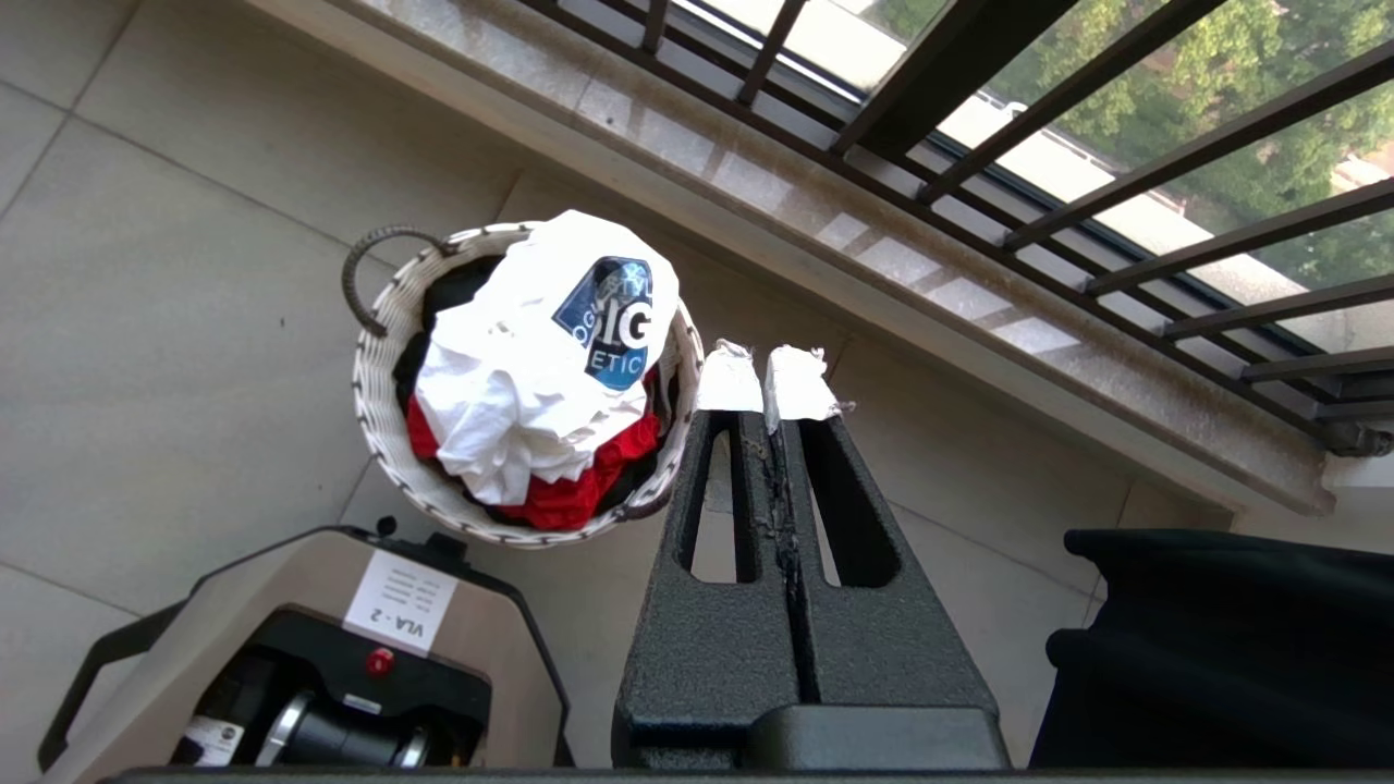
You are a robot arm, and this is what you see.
<question>Planning a pinch grasp on the white garment at (545, 352): how wide is it? Answer in a sentence.</question>
<answer>I'd estimate 0.213 metres.</answer>
<question>How long is the white garment at (545, 352) in reality? Tell me briefly.</question>
<answer>Roughly 0.307 metres.</answer>
<question>Checking: how far is the white garment at (545, 352) from the round woven laundry basket at (428, 486)? Tell me briefly.</question>
<answer>Just about 0.262 metres.</answer>
<question>Please report the distance between the lens and the white garment at (545, 352). Answer in a sentence.</question>
<answer>It's about 0.683 metres away.</answer>
